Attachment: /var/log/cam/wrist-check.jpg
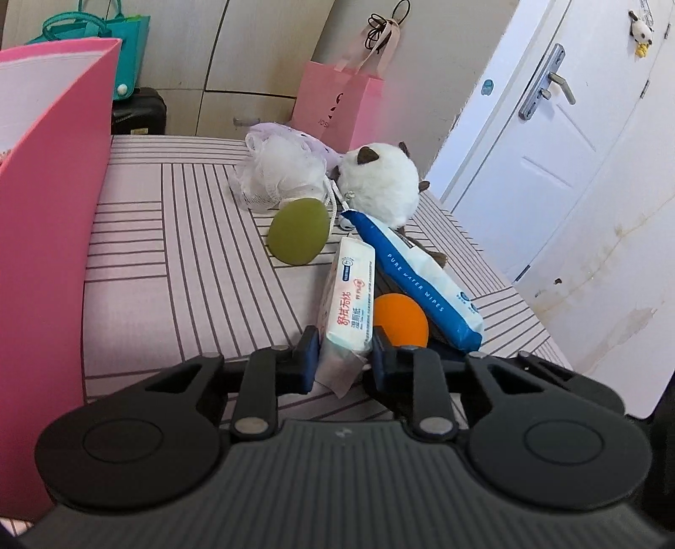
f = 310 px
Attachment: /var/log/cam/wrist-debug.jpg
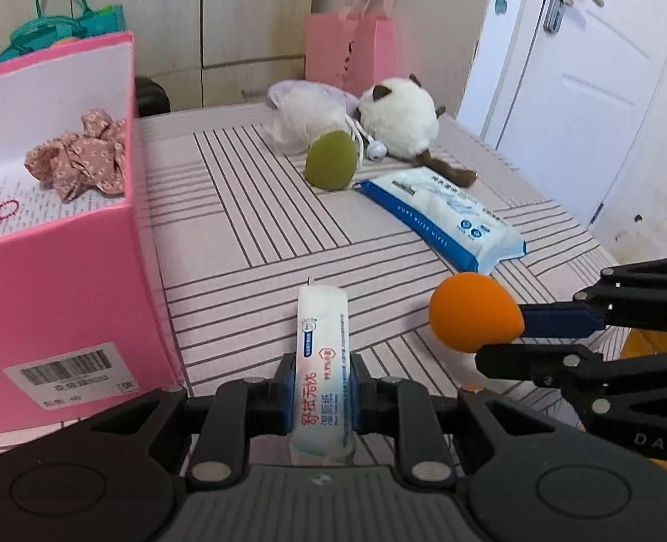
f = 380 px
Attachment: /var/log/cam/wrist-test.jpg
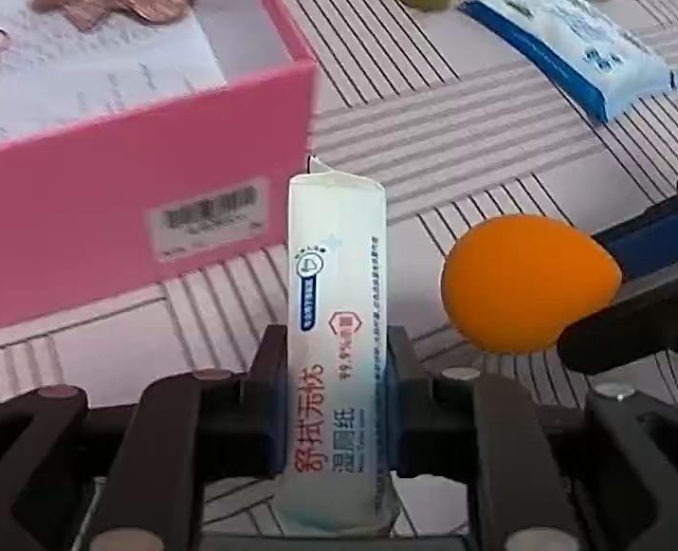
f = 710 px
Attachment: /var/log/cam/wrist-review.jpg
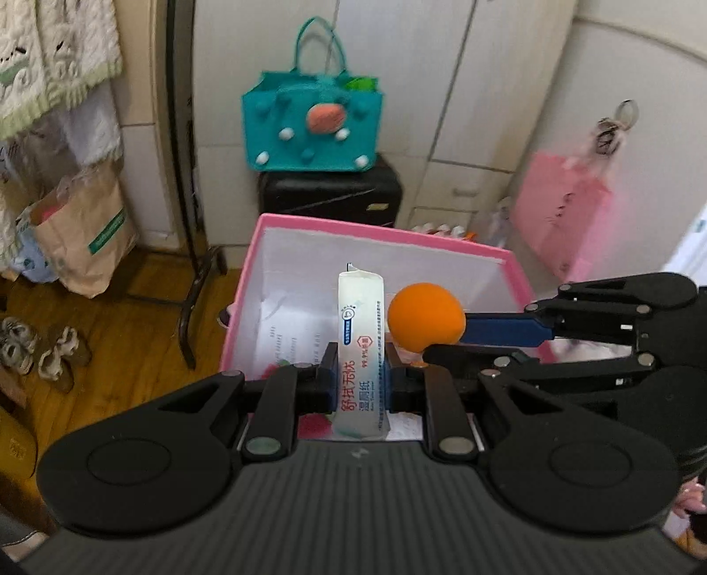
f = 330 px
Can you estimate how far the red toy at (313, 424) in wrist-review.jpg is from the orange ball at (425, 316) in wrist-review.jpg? 11.5 centimeters
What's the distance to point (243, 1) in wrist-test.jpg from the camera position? 29.4 centimeters
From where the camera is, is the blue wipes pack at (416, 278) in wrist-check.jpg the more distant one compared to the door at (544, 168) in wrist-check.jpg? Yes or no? no
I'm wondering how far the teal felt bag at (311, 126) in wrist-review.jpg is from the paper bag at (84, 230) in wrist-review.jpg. 70.8 centimeters
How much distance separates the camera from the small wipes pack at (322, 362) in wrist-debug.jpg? 14.1 centimeters
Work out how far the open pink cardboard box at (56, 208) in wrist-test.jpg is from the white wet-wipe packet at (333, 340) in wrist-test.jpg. 14.4 centimeters
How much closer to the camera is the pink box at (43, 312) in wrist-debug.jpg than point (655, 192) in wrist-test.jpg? 27.4 centimeters
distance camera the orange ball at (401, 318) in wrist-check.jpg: 16.6 centimeters
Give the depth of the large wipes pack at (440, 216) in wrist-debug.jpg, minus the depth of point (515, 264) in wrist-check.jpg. -95.4 centimeters
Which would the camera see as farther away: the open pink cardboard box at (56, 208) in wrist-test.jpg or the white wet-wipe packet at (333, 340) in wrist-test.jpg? the open pink cardboard box
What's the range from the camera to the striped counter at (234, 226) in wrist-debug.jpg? 25.0 centimeters
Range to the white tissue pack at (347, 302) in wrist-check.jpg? 15.7 centimeters
